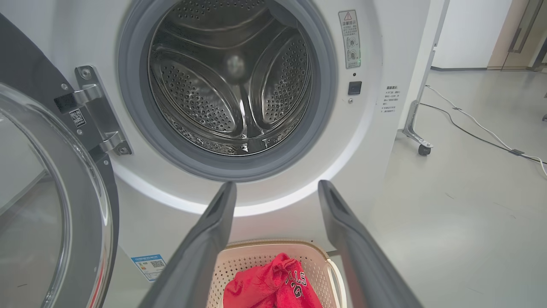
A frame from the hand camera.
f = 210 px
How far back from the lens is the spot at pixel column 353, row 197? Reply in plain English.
The distance between the lens and the spot at pixel column 353, row 197 is 44.3 centimetres.

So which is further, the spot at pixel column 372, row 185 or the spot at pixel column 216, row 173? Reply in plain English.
Of the spot at pixel column 372, row 185 and the spot at pixel column 216, row 173, the camera is farther from the spot at pixel column 372, row 185.

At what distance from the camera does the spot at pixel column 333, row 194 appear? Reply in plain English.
Looking through the camera, the spot at pixel column 333, row 194 is about 8.8 centimetres away.

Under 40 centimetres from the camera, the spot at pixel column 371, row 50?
Yes

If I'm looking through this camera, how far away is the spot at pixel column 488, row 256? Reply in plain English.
Seen from the camera, the spot at pixel column 488, row 256 lies at a depth of 54.9 centimetres.

